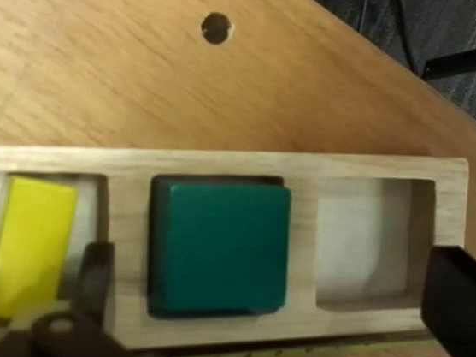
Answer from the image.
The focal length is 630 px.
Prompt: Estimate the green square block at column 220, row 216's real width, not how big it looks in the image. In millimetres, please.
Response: 36 millimetres

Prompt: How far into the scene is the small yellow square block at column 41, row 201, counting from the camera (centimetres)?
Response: 14.9 centimetres

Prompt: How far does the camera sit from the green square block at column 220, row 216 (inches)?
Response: 6.3 inches

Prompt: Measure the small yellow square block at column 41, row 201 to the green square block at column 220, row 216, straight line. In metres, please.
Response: 0.045 metres

